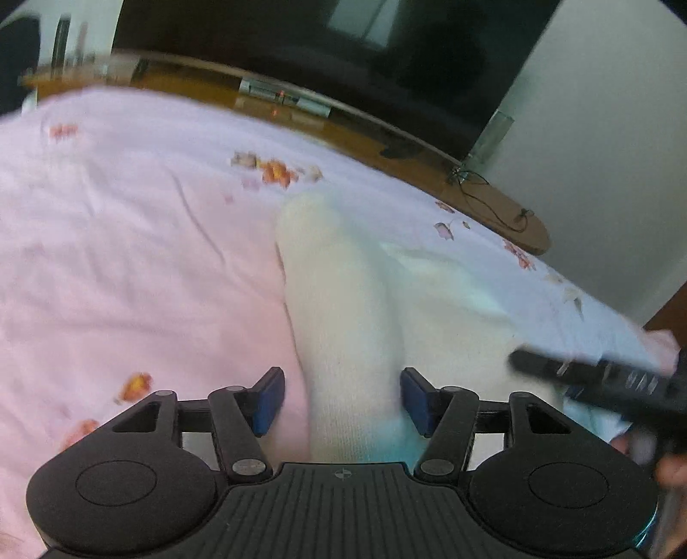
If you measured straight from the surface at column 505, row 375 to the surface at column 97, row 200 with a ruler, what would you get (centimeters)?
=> 31.3 centimeters
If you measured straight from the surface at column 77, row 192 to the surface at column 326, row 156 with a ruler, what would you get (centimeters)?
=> 29.7 centimeters
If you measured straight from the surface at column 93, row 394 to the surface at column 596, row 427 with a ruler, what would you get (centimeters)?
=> 42.1 centimeters
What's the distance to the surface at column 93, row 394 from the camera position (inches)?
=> 4.3 inches
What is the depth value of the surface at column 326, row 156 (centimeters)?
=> 38.6 centimeters
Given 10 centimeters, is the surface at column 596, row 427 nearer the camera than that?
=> No
